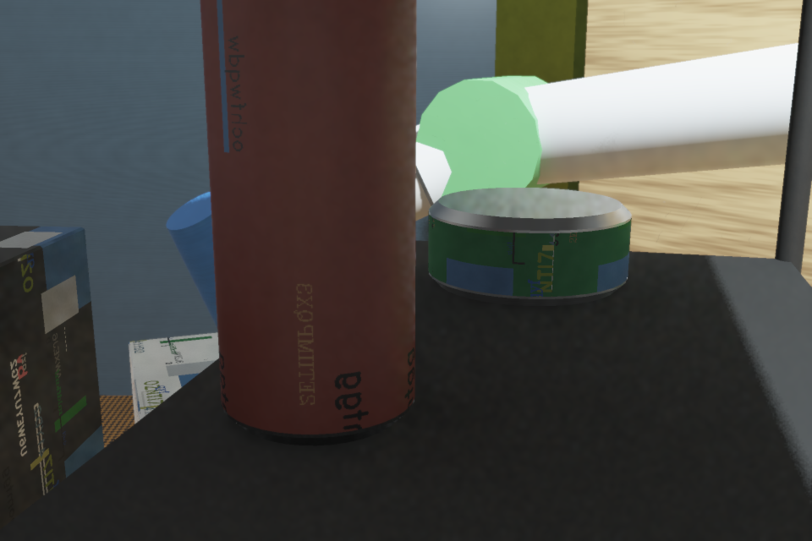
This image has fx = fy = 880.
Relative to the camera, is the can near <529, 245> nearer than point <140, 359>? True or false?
true
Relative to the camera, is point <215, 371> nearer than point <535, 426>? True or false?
false
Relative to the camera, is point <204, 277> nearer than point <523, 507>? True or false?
false
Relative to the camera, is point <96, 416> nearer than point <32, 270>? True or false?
false
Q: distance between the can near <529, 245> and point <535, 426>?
4.4 in
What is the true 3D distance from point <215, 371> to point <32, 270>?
2.5 in
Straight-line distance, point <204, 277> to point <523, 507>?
21.4 in
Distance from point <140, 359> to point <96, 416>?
7.8 in
